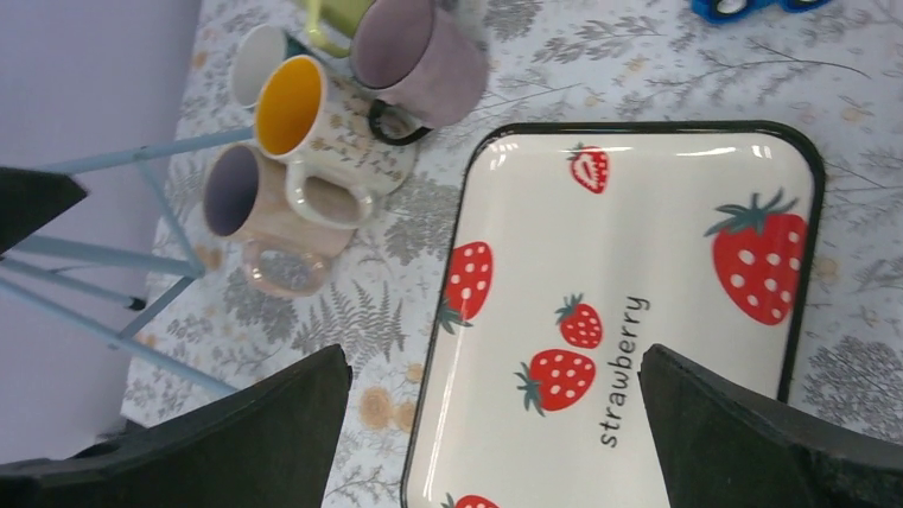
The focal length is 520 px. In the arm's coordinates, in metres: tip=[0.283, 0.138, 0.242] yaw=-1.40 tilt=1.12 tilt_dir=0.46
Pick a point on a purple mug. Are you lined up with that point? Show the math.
Purple mug: pixel (419, 64)
Spot straight below the gripper: (673, 365)
Offset right in the image: about -0.157 m
Offset up in the image: about 0.228 m
Image right, in the arm's axes = (cos(yaw), sin(yaw)) = (cos(-1.40), sin(-1.40)) = (0.170, -0.985)
Image up, in the arm's axes = (-sin(yaw), cos(yaw)) = (0.985, 0.170)
Move = offset right * image right + offset up * image up = -0.157 * (0.170, -0.985) + 0.228 * (0.985, 0.170) = (0.198, 0.193) m
New position = tip + move = (0.283, 0.138) + (0.198, 0.193) = (0.481, 0.331) m
Length of the move = sqrt(0.198^2 + 0.193^2) = 0.277 m
Lined up (within 0.02 m)? 0.277 >= 0.02, so no
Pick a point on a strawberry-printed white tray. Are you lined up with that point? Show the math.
Strawberry-printed white tray: pixel (636, 226)
Spot straight below the gripper: (673, 365)
Offset right in the image: about -0.020 m
Offset up in the image: about 0.101 m
Image right, in the arm's axes = (cos(yaw), sin(yaw)) = (cos(-1.40), sin(-1.40)) = (0.170, -0.985)
Image up, in the arm's axes = (-sin(yaw), cos(yaw)) = (0.985, 0.170)
Move = offset right * image right + offset up * image up = -0.020 * (0.170, -0.985) + 0.101 * (0.985, 0.170) = (0.096, 0.037) m
New position = tip + move = (0.283, 0.138) + (0.096, 0.037) = (0.379, 0.175) m
Length of the move = sqrt(0.096^2 + 0.037^2) = 0.103 m
Lined up (within 0.02 m)? 0.103 >= 0.02, so no
